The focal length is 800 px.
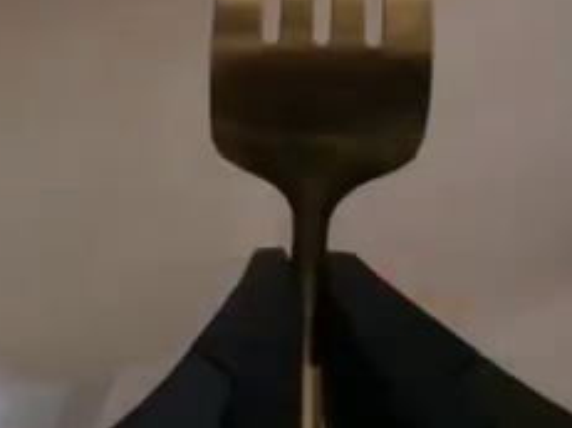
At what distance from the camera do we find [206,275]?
215 millimetres

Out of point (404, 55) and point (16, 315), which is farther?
point (16, 315)

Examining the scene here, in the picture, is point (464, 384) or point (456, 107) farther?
point (456, 107)

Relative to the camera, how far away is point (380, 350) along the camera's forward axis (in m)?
0.08

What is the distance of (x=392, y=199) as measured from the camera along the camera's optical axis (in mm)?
226

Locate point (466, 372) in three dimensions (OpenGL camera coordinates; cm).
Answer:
(1.6, -1.4, -7.2)

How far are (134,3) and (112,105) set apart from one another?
0.088 ft

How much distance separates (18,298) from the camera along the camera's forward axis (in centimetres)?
20.3

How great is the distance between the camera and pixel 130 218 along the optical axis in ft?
0.68

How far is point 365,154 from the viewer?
9.5 centimetres

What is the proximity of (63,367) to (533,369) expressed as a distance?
0.14 m

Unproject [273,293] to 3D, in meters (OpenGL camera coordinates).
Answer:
(-0.002, -0.009, -0.090)

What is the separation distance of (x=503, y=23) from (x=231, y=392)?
189 millimetres

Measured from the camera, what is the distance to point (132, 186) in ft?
0.68

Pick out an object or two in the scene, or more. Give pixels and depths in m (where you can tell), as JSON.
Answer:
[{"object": "gold fork", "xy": [303, 1]}, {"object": "handle", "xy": [310, 233], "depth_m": 0.098}]

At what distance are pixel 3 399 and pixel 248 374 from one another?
15.5 cm

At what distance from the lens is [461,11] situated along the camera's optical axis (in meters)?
0.23

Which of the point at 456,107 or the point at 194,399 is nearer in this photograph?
the point at 194,399
